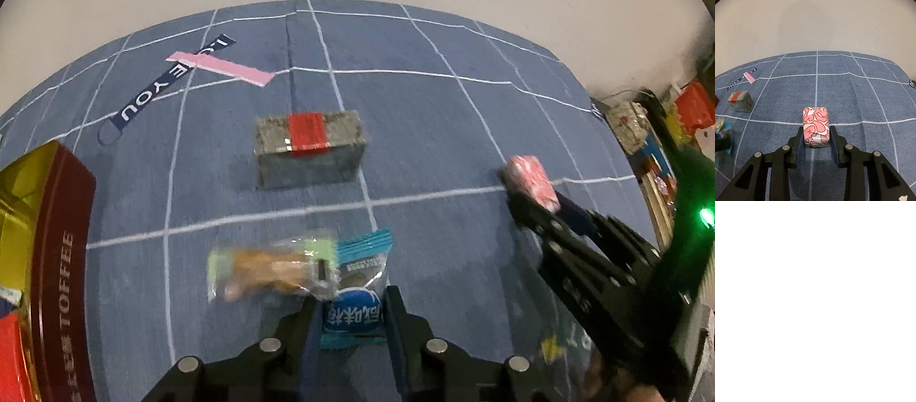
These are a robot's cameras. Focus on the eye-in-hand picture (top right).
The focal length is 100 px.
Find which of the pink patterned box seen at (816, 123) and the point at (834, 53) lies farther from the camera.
The point at (834, 53).
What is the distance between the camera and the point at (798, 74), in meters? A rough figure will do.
0.22 meters.
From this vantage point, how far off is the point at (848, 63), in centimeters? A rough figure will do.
25 centimeters.
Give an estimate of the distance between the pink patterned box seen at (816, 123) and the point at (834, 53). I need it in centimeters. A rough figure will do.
28 centimeters.
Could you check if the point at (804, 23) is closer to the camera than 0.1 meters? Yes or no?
No.
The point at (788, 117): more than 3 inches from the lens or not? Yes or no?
Yes.
